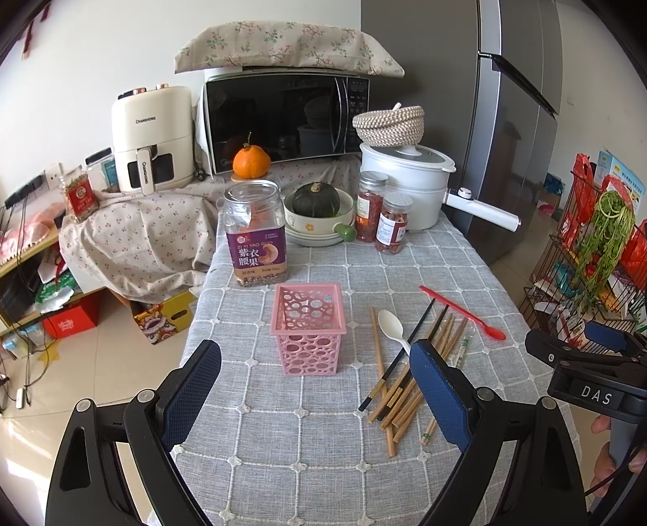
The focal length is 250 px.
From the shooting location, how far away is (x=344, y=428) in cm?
25.0

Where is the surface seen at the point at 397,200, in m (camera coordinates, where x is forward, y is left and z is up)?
(0.464, -0.143, 0.122)

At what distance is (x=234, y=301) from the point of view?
0.40 m

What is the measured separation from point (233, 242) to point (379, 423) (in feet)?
1.07

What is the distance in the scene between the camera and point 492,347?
1.092ft

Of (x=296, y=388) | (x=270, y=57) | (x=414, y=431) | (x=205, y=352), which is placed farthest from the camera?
(x=270, y=57)

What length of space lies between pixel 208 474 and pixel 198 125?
72.3 centimetres

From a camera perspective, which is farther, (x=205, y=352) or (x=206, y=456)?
(x=206, y=456)

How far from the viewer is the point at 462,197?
0.53 metres

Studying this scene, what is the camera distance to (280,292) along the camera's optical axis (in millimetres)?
294

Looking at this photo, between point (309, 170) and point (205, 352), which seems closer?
point (205, 352)

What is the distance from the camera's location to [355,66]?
1.717 ft

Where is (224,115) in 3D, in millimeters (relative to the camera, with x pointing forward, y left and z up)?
(489, 230, 349)

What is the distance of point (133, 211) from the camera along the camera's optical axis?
507mm

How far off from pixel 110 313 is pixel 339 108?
1.08 meters

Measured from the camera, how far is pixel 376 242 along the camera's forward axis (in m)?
0.53

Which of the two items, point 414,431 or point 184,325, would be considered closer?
point 414,431

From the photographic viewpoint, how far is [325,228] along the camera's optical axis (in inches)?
19.53

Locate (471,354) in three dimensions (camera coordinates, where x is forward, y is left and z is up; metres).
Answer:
(0.326, -0.231, -0.140)

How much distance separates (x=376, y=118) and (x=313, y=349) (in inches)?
18.79

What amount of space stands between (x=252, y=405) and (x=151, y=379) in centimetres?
53.1

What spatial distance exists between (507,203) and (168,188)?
114.1 centimetres

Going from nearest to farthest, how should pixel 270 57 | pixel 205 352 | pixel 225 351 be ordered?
pixel 205 352
pixel 225 351
pixel 270 57
